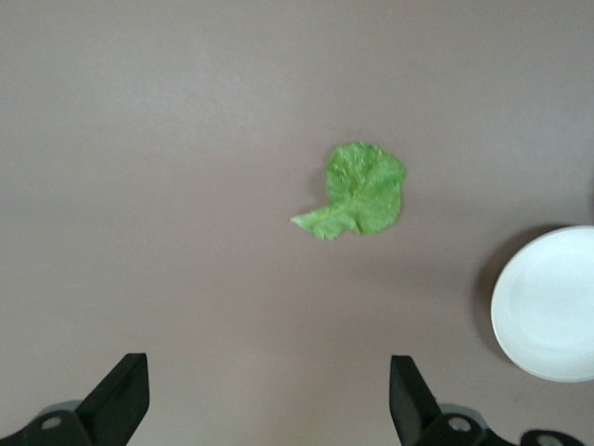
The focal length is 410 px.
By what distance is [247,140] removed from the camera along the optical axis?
0.584 m

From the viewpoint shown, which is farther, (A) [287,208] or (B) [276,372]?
(B) [276,372]

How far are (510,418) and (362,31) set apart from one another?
619mm

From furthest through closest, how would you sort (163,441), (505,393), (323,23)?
(163,441) > (505,393) > (323,23)

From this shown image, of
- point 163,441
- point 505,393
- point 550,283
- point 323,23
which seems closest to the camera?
point 323,23

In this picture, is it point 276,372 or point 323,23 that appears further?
point 276,372

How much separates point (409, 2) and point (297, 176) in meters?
0.272

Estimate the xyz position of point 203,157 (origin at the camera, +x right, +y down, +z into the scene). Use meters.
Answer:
(-0.135, -0.095, 0.592)

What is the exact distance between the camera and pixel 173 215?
611mm

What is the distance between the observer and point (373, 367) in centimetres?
63.5

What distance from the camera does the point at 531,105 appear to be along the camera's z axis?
0.548m

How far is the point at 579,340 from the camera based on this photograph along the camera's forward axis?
591mm

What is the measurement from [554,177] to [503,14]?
22.8 cm

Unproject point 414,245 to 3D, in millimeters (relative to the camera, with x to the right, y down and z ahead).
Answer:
(170, 32, 595)

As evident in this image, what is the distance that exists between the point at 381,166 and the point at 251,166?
18.3 centimetres

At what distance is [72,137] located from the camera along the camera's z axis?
0.599m

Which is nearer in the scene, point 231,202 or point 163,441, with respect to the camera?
point 231,202

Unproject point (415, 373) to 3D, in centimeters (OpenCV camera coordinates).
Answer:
(3.9, 5.0, 13.5)

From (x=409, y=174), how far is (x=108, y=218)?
0.450 m

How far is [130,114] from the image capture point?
587 mm

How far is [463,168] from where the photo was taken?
1.871ft

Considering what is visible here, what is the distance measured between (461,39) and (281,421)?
2.055 feet

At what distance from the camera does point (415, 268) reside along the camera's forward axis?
0.601m
